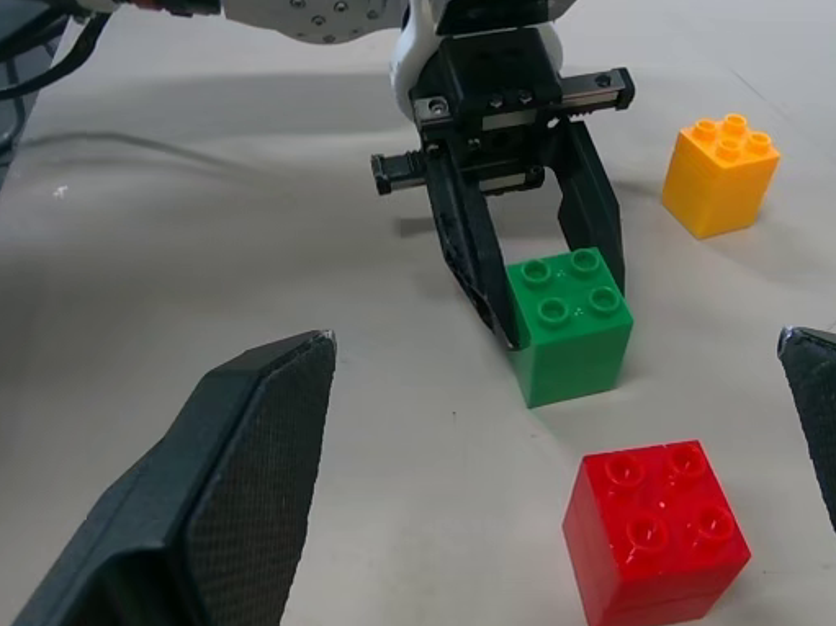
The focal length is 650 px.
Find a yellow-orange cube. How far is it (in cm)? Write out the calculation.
Position in the image: (723, 174)
Edge pixels: (693, 236), (741, 116)
Apparent size = √((741 - 693)² + (236 - 116)²) = 129 px
True size ≈ 5.3 cm
Depth = focal length · true size / apparent size = 650 · 5.3 / 129 = 26.7 cm
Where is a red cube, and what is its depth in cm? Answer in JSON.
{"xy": [656, 533], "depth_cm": 13.6}
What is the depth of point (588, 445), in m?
0.20
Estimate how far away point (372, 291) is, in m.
0.23
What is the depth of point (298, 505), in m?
0.08
